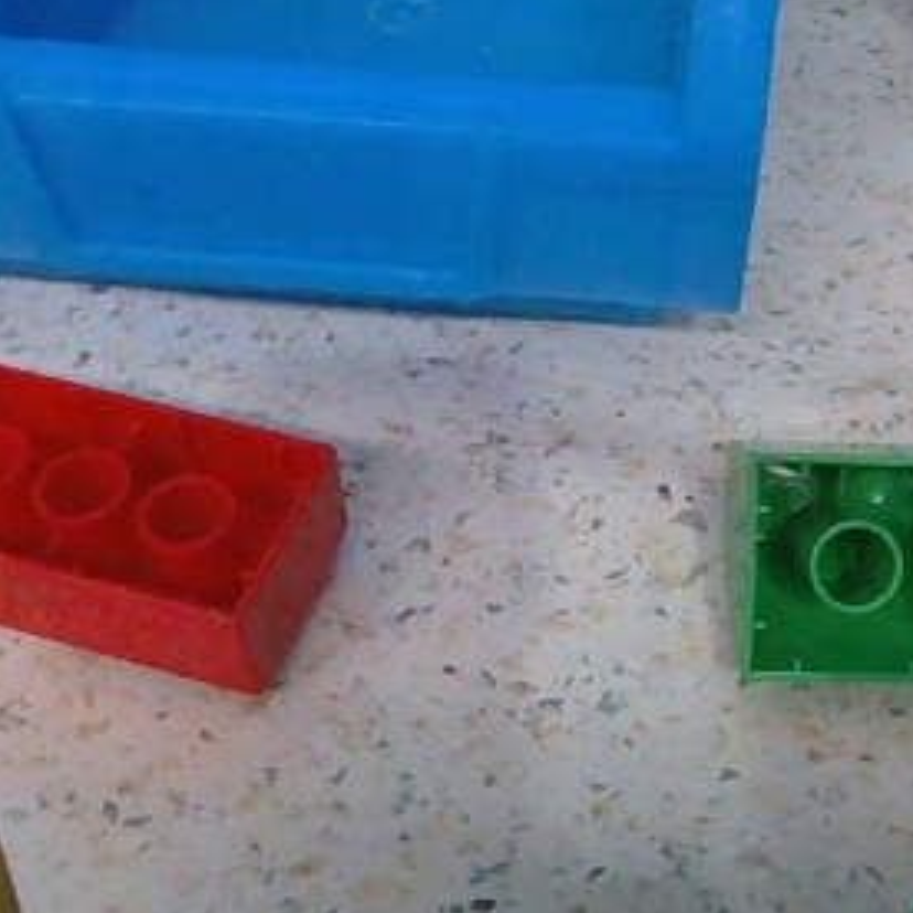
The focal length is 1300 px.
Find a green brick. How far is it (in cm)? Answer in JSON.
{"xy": [851, 540], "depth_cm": 18.6}
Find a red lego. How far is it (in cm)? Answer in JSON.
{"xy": [94, 521], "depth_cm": 17.6}
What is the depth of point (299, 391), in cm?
22.3
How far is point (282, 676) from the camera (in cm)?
18.6
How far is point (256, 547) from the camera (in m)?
0.18
